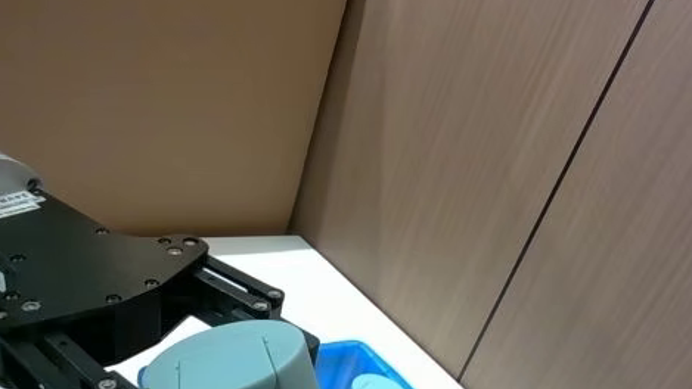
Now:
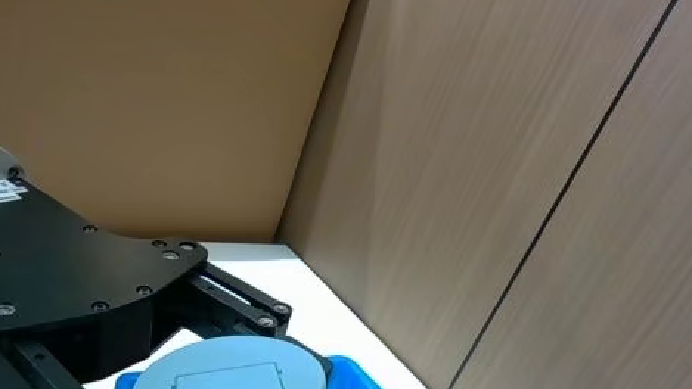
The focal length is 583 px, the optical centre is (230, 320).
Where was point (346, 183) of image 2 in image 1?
[354, 171]
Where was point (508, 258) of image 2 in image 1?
[515, 236]
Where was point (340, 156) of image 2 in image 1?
[347, 145]
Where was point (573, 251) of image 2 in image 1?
[578, 225]
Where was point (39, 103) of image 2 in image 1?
[52, 113]
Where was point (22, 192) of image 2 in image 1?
[41, 201]
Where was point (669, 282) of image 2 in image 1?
[673, 250]
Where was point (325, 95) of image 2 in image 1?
[329, 85]
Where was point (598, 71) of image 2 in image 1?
[594, 46]
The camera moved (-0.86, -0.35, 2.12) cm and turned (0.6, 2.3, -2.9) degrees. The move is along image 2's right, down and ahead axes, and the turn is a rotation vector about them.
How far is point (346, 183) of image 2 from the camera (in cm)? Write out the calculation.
In image 1: (354, 171)
Lens distortion: small
Without the rotation = (354, 171) rotated by (-0.6, -2.3, 2.9) degrees = (337, 184)
Shift in x = 337 - 346 = -9 px, too small to triangulate
Estimated depth ~ 79.3 cm
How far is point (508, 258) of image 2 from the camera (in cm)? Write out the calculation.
In image 1: (515, 236)
Lens distortion: small
Without the rotation = (515, 236) rotated by (-0.6, -2.3, 2.9) degrees = (490, 257)
Shift in x = 490 - 508 = -18 px
Pixels from centre = 490 - 230 = 260 px
Depth = (focal length * move right - pixels from centre * move ahead) / shift = (583 * (-0.86) - 260 * 2.12) / (-18) = (-501.38 - 551.2) / (-18) = -1052.58 / (-18) = 58.5 cm
